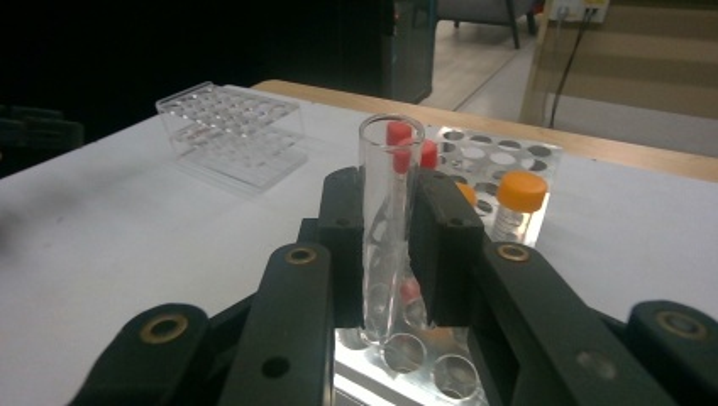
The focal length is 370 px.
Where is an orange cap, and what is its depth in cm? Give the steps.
Location: (522, 188)
Edges: (500, 184), (541, 197)
Apparent size = sqrt((541 - 500)^2 + (197 - 184)^2) = 43 px
Actual size ≈ 1.9 cm
Distance = focal length * actual size / apparent size = 370 * 1.9 / 43 = 16.3 cm
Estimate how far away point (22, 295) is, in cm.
29.7
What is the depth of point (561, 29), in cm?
129.7
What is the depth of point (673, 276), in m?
0.280
